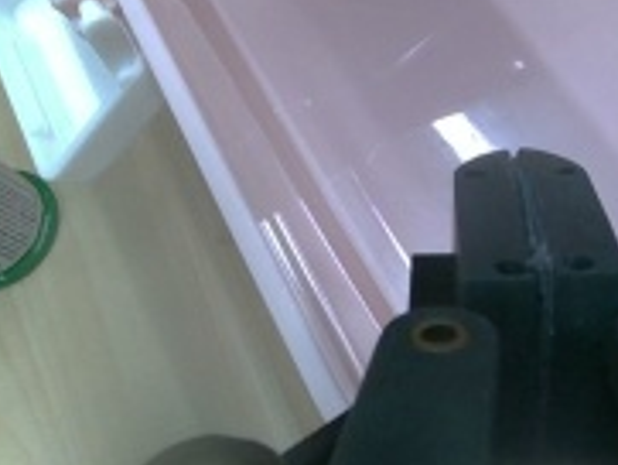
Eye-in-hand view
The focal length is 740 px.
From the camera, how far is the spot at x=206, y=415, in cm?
~22.0 centimetres
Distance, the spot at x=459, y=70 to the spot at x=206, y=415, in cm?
~12.7 centimetres
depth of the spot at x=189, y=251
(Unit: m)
~0.239 metres
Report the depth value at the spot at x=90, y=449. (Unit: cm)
~22.6 centimetres
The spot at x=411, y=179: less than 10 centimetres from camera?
no
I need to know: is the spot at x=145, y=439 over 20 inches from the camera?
no
